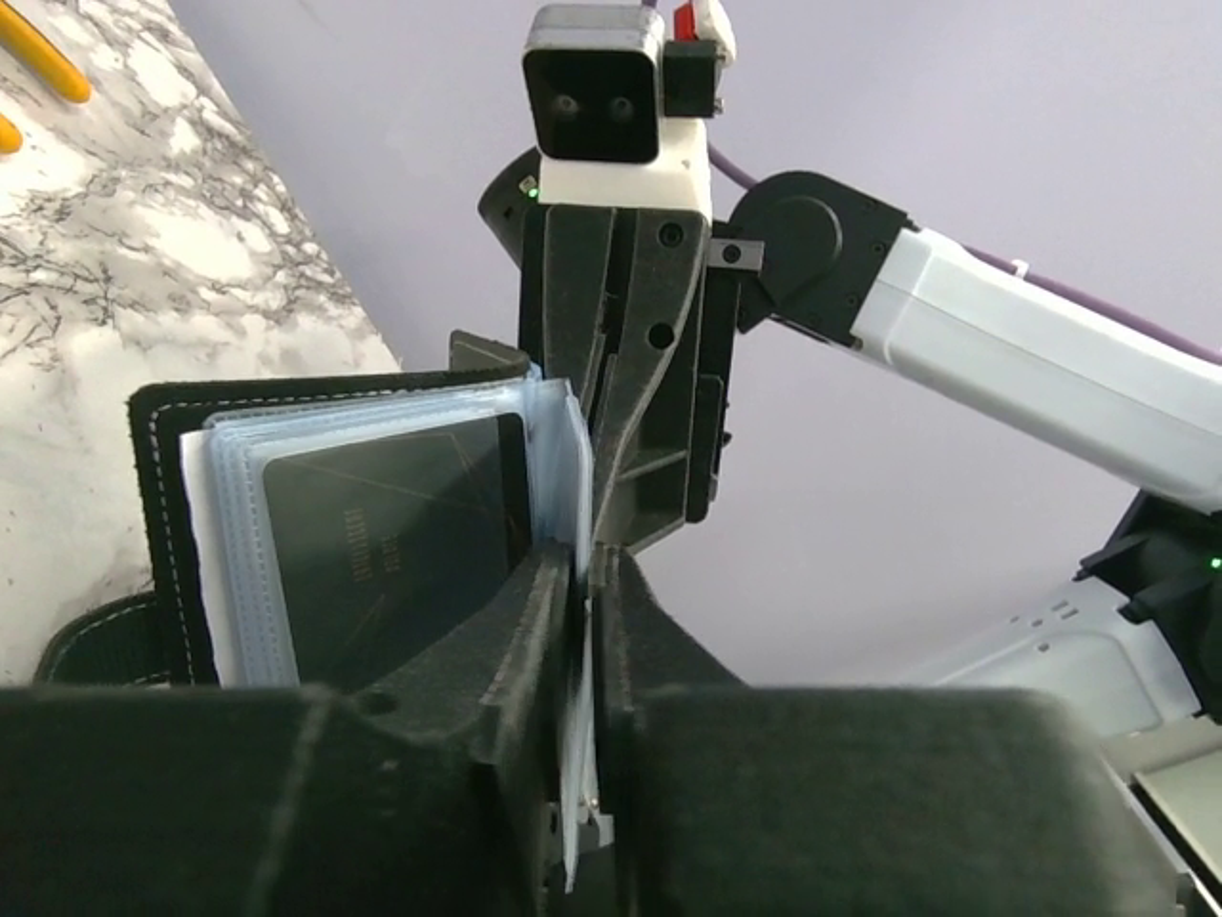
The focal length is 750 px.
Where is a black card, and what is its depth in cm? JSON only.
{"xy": [401, 530], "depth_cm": 15.0}
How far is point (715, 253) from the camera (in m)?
0.25
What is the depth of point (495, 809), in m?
0.06
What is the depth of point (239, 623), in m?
0.14
